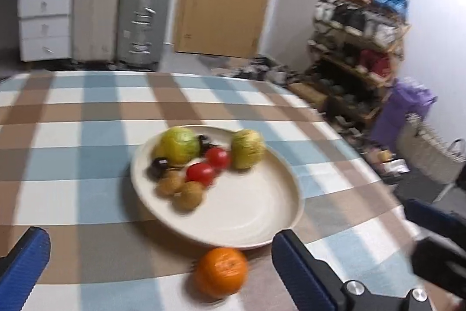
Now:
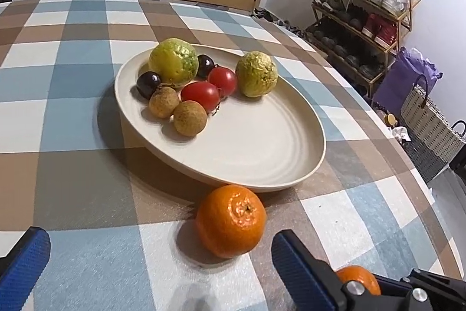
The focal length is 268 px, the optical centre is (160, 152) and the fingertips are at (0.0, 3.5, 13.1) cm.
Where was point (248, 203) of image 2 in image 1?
[234, 259]
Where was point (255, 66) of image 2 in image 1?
[243, 144]
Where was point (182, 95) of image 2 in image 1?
[185, 174]
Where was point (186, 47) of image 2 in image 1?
[187, 134]
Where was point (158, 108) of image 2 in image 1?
[165, 188]
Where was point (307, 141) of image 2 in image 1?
[288, 202]
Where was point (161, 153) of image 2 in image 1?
[169, 225]
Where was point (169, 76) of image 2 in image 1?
[174, 160]
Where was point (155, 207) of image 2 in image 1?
[166, 264]
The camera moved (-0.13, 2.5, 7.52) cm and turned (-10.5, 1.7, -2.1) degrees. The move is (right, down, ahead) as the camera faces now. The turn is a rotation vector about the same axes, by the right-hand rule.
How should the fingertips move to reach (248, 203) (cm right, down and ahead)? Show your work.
Match in image 1: (234, 259)
Lens distortion: large, but it has little effect on this depth
Without the rotation = (234, 259) rotated by (10.5, -1.7, 2.1) degrees = (219, 207)
Parallax in x = 219 − 248 = -29 px
Pixels from centre = 219 − 160 = 59 px
Depth = (focal length × move right − pixels from centre × move ahead) / parallax = (268 × (-0.13) − 59 × 7.52) / (-29) = (-34.84 − 443.68) / (-29) = -478.52 / (-29) = 16.5 cm
Right of the camera ≈ 5.7 cm
Down from the camera ≈ 3.3 cm
Offset = (right, down, depth) − fingertips = (5.7, 3.3, 16.5) − (0.0, 3.5, 13.1) = (5.7, -0.2, 3.4) cm
Between the fingers? no
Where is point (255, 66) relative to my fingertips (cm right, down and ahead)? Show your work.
Match in image 1: (243, 144)
Lens distortion: too large to triangulate
Depth by eye ≈ 28.6 cm
Right of the camera ≈ 11.0 cm
Down from the camera ≈ -10.0 cm
Offset = (right, down, depth) − fingertips = (11.0, -10.0, 28.6) − (0.0, 3.5, 13.1) = (11.0, -13.5, 15.5) cm
Between the fingers? no
